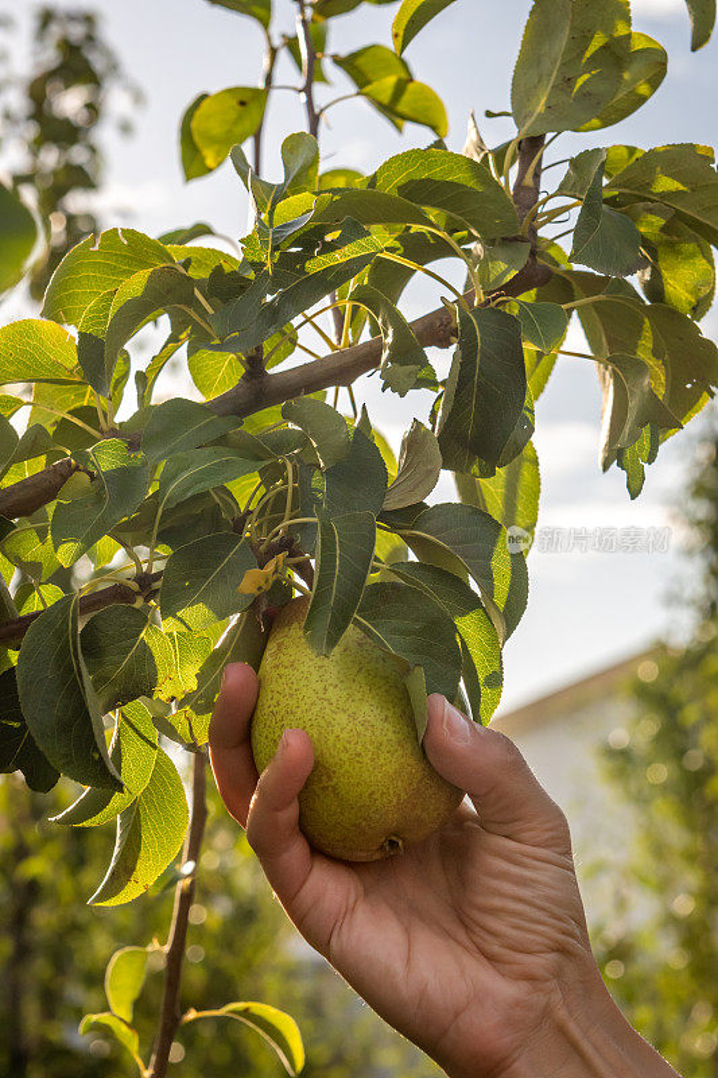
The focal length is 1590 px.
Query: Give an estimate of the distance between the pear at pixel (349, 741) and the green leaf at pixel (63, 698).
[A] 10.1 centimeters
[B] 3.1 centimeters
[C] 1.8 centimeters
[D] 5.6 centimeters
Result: A
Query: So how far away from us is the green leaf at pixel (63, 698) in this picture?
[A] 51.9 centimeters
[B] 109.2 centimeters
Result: A
